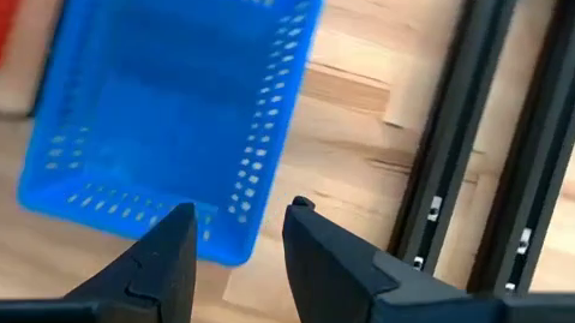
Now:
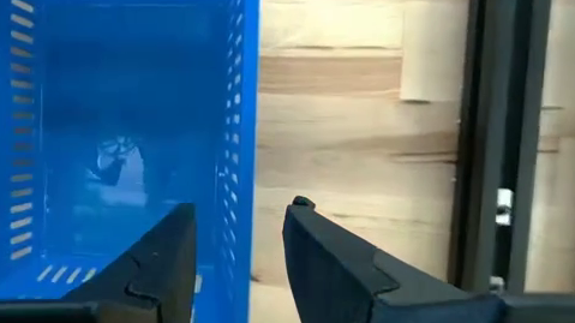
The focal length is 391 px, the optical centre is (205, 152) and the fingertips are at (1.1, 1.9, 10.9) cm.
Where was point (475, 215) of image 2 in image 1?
[414, 213]
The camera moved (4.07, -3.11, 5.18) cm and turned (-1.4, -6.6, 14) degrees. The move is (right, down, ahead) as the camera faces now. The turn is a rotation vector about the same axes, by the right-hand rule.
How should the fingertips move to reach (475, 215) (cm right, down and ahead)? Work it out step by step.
Same point in image 1: (414, 213)
Lens distortion: small
Without the rotation = (414, 213) rotated by (1.4, 6.6, -14) degrees = (483, 146)
Parallax in y = 146 - 215 = -69 px
Pixels from centre = 146 - 152 = -6 px
Depth = (focal length * move down - pixels from centre * move ahead) / parallax = (391 * (-3.11) - (-6) * 5.18) / (-69) = (-1216.01 - (-31.08)) / (-69) = -1184.93 / (-69) = 17.2 cm
Right of the camera = (x - centre x) * depth / focal length = (475 - 205) * 17.2 / 391 = 11.9 cm
Down from the camera = (y - centre y) * depth / focal length = (215 - 152) * 17.2 / 391 = 2.8 cm
From the fingertips = (right, down, depth) - fingertips = (11.9, 2.8, 17.2) - (1.1, 1.9, 10.9) = (10.8, 0.9, 6.3) cm
Would the fingertips close on that exact spot? no
